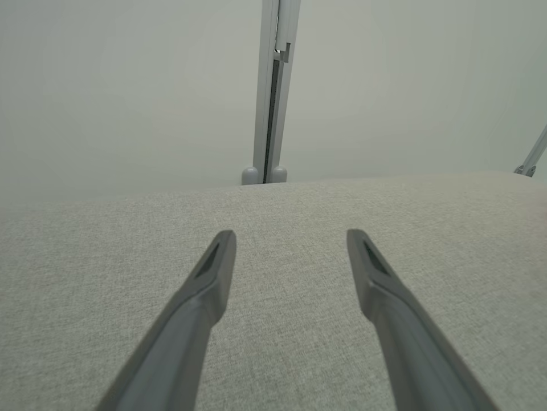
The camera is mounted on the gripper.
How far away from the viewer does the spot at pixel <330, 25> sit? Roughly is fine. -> Estimated at 0.56 m.
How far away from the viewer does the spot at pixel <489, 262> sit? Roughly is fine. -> Estimated at 0.24 m.
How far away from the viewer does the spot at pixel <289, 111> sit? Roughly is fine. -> Estimated at 0.64 m.
